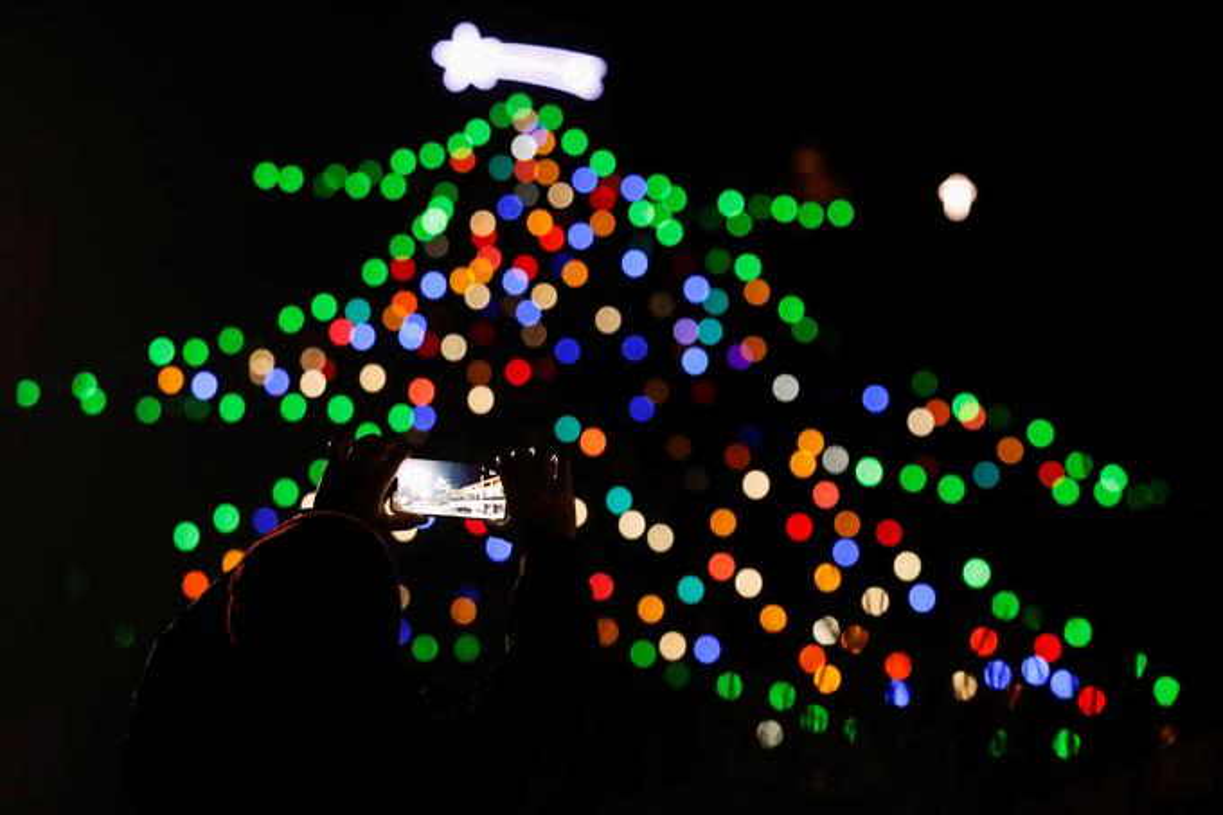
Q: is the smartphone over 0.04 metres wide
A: Yes
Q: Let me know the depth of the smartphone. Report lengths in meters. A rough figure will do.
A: I'd estimate 1.14 metres.
